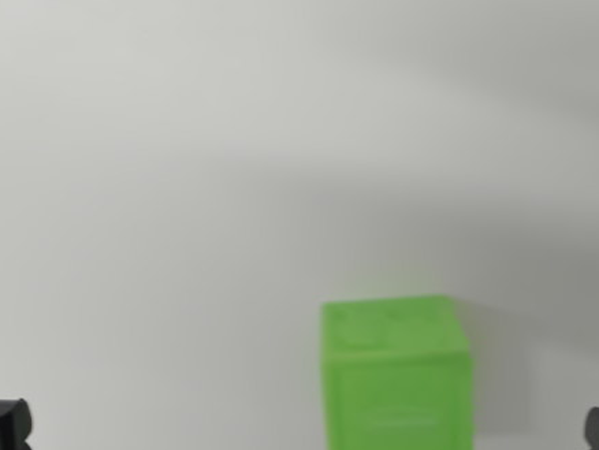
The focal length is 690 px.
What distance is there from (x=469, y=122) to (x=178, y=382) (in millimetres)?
161

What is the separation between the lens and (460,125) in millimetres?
264

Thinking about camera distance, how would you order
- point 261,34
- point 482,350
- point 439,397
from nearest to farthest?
1. point 439,397
2. point 261,34
3. point 482,350

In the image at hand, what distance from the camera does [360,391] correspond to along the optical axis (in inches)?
9.26

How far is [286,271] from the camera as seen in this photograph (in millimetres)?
282

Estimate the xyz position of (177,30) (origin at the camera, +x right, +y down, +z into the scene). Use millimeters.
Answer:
(-45, -72, 260)

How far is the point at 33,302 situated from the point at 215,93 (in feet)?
0.38

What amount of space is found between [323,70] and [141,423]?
0.554 ft

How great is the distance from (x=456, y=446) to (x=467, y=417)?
1.1cm

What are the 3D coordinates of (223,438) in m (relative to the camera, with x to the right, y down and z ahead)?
(-0.033, 0.093, 0.303)

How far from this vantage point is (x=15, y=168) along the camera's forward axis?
0.907 feet

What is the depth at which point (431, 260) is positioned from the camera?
27.8cm

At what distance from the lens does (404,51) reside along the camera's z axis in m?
0.26

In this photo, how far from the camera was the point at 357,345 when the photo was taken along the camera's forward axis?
244 mm

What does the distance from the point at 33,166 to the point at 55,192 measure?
1.3 centimetres

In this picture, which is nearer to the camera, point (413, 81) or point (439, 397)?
point (439, 397)

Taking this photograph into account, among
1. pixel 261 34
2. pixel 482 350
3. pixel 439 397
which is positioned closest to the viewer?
pixel 439 397

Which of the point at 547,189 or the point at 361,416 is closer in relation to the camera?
the point at 361,416

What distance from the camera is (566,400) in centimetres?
29.1

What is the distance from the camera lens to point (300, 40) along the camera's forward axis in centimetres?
25.9

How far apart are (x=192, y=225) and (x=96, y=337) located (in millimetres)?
65

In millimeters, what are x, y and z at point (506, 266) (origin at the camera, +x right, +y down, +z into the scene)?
(84, 17, 277)

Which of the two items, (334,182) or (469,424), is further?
(334,182)
